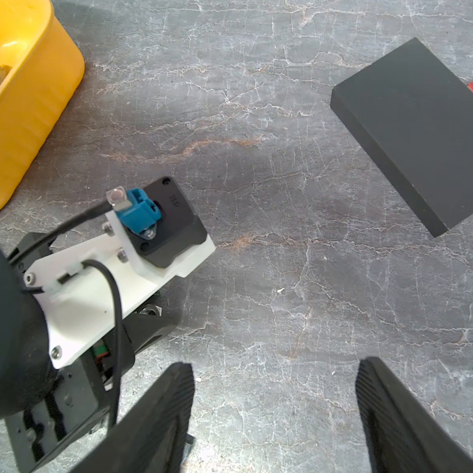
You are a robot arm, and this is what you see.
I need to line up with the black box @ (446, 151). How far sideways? Maybe 0.146m to the right.
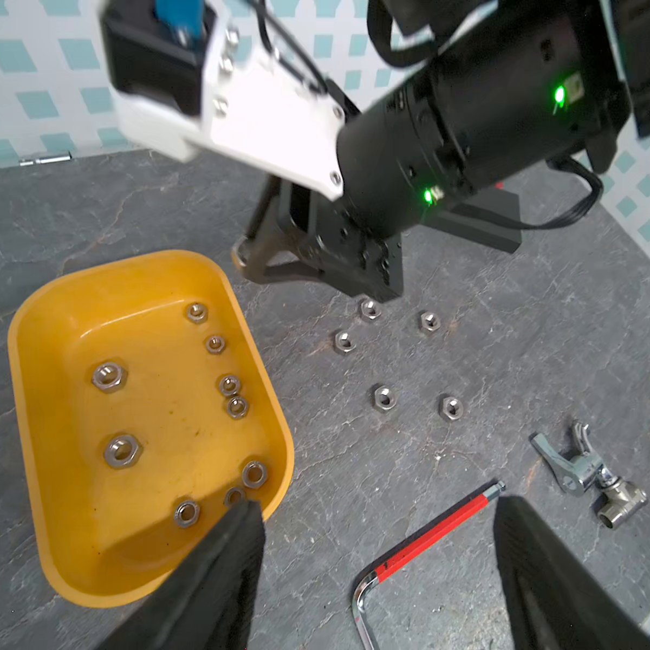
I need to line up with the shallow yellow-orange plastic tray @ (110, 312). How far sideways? Maybe 0.258m to the left.
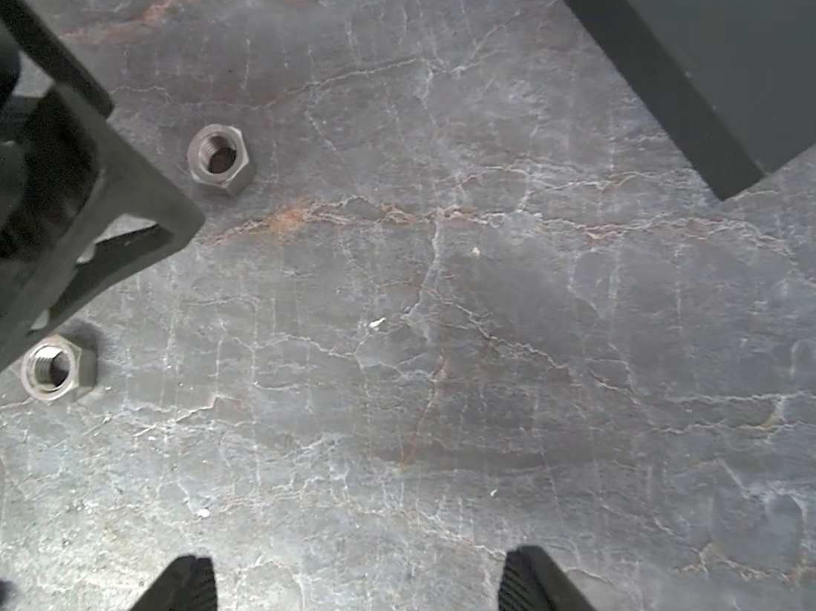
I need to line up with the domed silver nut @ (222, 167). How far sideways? Maybe 0.059m to the left.
